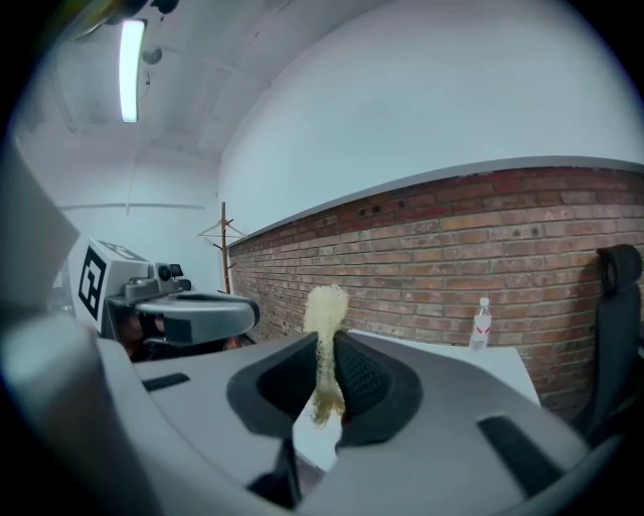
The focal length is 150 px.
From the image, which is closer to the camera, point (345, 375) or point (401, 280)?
point (345, 375)

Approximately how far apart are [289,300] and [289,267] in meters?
0.274

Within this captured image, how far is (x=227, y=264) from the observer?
2.205 meters

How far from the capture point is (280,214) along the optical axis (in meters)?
0.948

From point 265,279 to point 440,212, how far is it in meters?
1.462

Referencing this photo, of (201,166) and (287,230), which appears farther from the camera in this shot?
(201,166)

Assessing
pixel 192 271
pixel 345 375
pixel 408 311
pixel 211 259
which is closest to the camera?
pixel 345 375

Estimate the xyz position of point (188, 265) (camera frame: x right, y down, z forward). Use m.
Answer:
(-2.131, 0.132, 1.854)

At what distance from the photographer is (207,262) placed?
2.075 metres

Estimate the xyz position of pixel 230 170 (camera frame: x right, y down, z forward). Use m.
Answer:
(-1.313, -1.171, 1.701)

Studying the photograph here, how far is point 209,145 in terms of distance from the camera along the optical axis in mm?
1836

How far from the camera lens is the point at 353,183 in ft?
1.960

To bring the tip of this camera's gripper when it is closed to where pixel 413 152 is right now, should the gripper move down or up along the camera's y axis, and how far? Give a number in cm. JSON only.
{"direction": "up", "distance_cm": 42.2}

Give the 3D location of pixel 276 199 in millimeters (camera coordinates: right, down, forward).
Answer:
(-350, -396, 972)

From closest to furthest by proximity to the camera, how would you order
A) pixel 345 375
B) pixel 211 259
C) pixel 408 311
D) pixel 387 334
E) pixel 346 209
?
pixel 345 375 < pixel 408 311 < pixel 387 334 < pixel 346 209 < pixel 211 259

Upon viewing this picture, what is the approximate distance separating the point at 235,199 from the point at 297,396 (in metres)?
1.933

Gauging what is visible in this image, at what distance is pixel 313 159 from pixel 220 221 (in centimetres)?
99.5

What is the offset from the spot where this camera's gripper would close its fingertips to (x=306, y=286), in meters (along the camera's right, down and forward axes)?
(-0.140, 0.154, 0.932)

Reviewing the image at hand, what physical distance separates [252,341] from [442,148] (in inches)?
103.64

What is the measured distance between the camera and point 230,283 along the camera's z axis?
2206mm

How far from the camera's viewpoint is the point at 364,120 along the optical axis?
0.528m

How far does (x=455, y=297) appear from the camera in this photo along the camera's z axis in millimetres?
489

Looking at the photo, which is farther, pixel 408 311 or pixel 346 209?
pixel 346 209

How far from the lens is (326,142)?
2.194ft

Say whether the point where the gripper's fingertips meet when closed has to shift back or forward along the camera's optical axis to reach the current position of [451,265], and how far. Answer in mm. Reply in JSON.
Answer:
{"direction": "forward", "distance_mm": 393}

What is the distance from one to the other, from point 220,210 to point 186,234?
68.3cm

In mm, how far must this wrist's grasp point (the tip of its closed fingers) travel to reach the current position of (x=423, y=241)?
622
